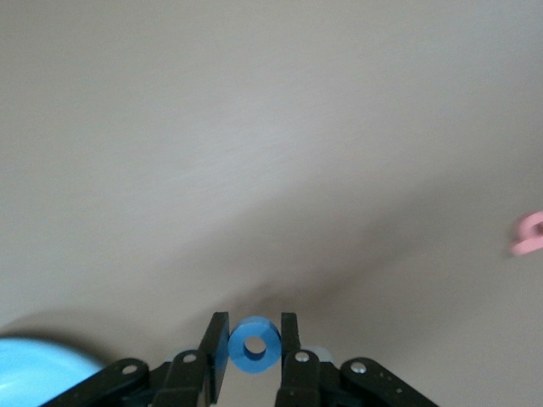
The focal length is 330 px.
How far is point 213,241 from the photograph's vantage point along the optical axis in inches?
9.12

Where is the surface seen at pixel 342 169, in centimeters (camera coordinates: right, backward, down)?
(4.8, -23.0, -2.7)

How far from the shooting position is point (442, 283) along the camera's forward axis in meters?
0.232

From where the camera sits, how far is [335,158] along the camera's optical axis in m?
0.230

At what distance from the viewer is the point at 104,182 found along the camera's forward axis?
230mm

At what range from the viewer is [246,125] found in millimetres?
229

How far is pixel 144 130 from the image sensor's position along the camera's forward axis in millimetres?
229

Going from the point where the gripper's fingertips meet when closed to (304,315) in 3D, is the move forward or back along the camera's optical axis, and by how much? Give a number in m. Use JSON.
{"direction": "forward", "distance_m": 0.069}

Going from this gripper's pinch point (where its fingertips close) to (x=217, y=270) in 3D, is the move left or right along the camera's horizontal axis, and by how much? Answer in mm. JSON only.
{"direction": "left", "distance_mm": 30}

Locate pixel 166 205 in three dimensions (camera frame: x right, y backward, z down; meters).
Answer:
(-0.075, -0.231, -0.001)

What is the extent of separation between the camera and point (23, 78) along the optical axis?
22.7cm

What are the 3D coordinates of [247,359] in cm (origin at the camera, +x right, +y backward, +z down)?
(-1.2, -14.9, 6.9)

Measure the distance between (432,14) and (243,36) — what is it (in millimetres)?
132

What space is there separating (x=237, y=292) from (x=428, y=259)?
137 millimetres

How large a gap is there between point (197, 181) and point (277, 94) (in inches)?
3.24

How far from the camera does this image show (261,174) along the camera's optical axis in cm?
23.0

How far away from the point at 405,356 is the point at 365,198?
117 mm

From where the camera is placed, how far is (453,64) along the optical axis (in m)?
0.228

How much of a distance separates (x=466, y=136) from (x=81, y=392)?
0.256 meters

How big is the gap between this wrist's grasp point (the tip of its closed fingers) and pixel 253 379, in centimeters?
9.4

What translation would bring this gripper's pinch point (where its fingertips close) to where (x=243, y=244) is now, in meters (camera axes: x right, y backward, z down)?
(-0.011, -0.067, -0.036)

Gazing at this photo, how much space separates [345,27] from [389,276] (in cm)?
17.7
